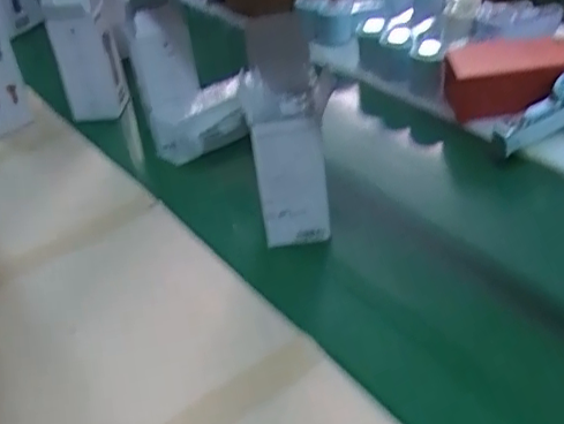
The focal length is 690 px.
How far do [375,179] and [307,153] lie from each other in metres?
0.283

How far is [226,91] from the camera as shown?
959 mm

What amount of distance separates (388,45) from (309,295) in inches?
15.45

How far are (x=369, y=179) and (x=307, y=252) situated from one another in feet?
0.471

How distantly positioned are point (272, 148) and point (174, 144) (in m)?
0.327

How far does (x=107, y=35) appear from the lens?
3.700 feet

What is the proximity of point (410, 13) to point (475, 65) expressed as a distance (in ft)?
0.755

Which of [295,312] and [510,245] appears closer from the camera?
[510,245]

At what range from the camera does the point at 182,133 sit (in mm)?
1014

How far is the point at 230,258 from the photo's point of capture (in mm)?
1010

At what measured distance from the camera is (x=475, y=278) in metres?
0.951

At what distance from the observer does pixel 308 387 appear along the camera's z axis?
23.23 inches

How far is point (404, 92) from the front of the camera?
1142mm

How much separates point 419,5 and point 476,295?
568 millimetres

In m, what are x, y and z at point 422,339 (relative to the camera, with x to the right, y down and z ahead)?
(0.200, 0.181, 0.984)

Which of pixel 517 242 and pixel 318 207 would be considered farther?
pixel 517 242

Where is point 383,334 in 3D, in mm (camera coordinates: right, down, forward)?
(148, 179, 1011)

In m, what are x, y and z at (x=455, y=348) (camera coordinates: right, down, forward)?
(0.244, 0.193, 0.977)

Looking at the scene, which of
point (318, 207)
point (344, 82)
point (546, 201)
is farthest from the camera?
point (344, 82)

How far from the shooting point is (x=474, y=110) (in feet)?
3.140

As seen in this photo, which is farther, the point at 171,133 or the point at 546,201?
the point at 171,133

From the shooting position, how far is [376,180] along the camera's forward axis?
1023 mm

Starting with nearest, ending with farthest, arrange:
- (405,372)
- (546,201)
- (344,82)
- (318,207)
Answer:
(318,207)
(546,201)
(405,372)
(344,82)
